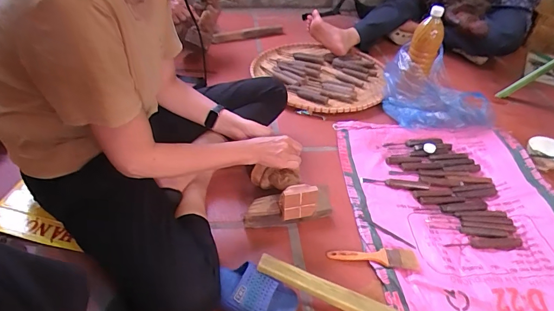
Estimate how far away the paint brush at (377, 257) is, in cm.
77.1
